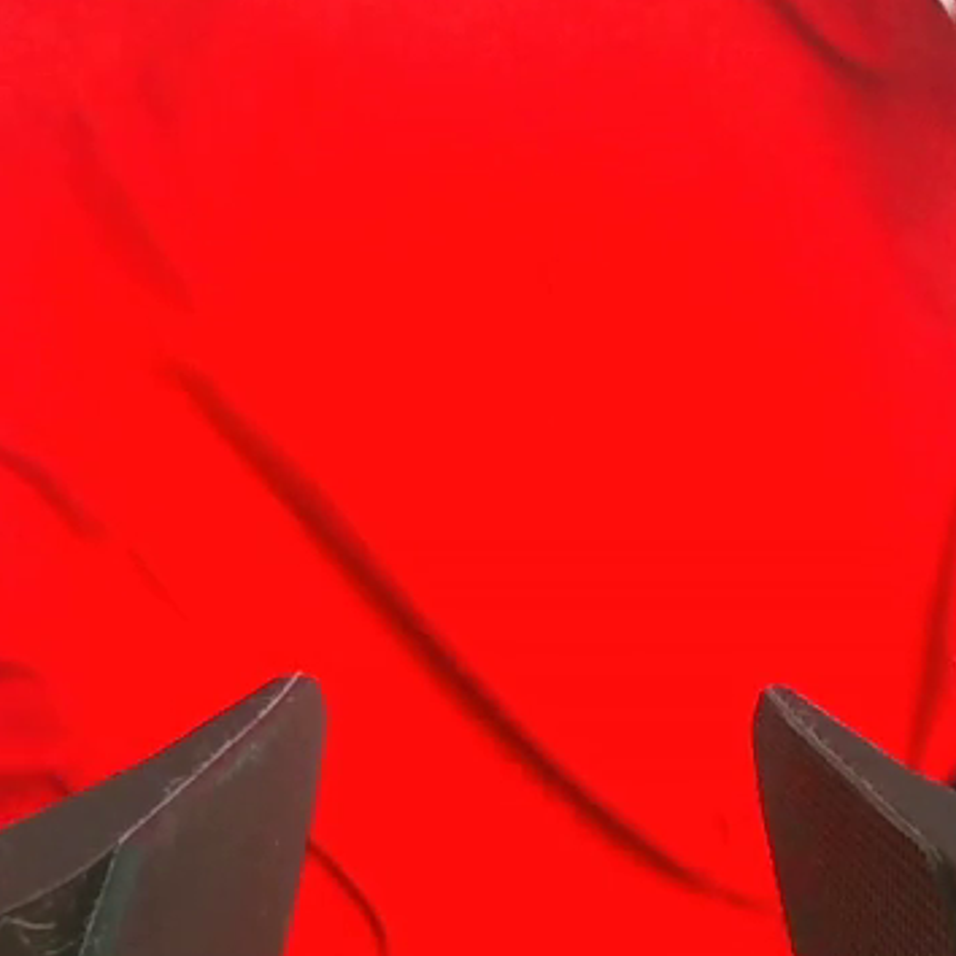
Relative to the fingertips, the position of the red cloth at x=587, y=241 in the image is higher.
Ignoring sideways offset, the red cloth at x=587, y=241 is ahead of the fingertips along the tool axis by 23 cm.
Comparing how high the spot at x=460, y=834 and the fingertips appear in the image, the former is lower.
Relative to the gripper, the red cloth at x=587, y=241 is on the right.
